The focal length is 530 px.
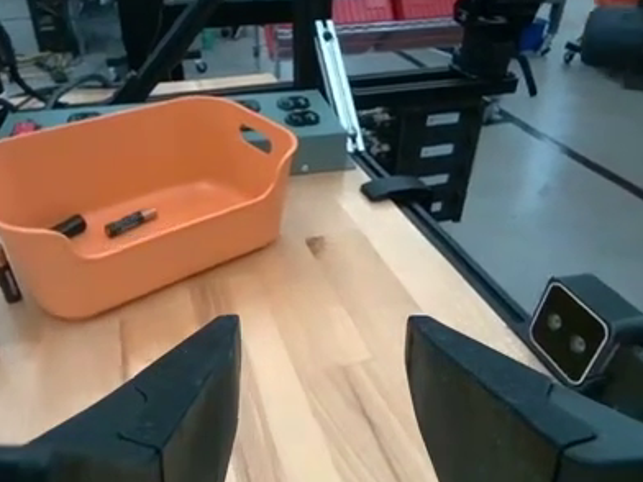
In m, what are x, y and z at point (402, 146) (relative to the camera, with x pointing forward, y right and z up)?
(0.701, 0.104, 0.122)

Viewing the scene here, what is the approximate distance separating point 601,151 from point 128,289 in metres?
2.572

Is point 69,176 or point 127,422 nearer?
point 127,422

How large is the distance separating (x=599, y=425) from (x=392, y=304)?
11.79 inches

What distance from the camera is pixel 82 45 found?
11.175ft

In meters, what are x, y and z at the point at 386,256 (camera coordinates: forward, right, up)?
(0.408, 0.048, -0.012)

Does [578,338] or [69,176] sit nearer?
[578,338]

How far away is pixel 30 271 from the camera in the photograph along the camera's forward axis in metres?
0.308

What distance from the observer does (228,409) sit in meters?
0.088

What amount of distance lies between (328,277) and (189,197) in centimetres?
16.0

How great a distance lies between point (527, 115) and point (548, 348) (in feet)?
9.116

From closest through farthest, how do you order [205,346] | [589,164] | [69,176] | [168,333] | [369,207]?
[205,346], [168,333], [69,176], [369,207], [589,164]

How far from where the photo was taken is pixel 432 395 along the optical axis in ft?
0.320

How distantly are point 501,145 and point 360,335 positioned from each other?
2.427 metres

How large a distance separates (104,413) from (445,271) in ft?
1.162

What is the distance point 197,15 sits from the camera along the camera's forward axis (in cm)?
54.4

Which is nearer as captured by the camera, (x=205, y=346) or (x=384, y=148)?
(x=205, y=346)

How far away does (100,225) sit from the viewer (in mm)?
426

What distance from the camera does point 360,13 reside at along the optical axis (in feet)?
8.055

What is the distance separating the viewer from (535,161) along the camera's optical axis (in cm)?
241.7

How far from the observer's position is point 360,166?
54.0 centimetres

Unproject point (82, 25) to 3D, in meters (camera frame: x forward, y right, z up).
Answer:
(3.365, -1.563, 1.411)

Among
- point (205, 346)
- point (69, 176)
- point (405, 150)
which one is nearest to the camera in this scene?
point (205, 346)
